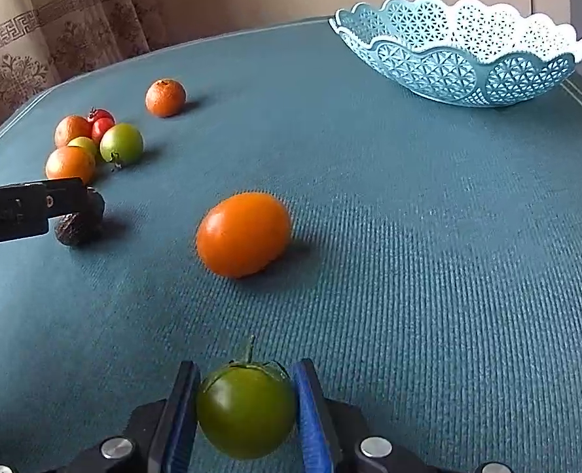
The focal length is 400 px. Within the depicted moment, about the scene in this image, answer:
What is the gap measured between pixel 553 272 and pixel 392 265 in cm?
7.8

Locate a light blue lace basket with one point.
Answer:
(459, 59)

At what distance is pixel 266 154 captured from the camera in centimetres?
27.1

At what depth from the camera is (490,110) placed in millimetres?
269

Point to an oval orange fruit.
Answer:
[243, 233]

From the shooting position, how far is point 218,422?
0.328 feet

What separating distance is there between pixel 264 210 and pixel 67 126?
258 millimetres

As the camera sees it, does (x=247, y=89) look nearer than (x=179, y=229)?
No

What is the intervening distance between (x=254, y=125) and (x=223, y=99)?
0.08m

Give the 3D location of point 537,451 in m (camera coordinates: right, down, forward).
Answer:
(0.086, 0.069, 0.103)

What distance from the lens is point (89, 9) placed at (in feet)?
2.97

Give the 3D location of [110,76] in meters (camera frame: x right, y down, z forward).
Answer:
(-0.276, -0.259, 0.555)

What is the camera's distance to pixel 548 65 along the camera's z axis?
19.7cm

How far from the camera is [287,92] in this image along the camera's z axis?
34.9 cm

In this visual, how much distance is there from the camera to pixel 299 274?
7.26 inches

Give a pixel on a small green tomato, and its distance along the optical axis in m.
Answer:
(246,413), 0.100 m

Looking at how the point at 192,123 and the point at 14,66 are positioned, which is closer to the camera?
the point at 192,123

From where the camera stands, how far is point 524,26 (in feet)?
1.00

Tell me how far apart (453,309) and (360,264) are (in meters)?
0.05

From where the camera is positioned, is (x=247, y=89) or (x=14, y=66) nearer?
(x=247, y=89)
